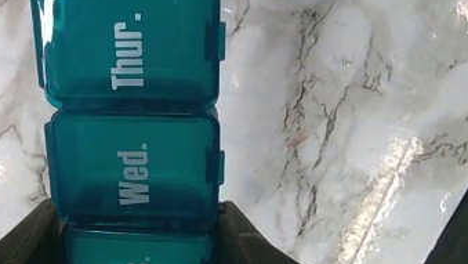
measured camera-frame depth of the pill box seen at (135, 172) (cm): 12.1
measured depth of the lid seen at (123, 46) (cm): 11.1
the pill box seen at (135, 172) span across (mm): 39
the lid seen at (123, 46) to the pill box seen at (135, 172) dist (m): 0.028
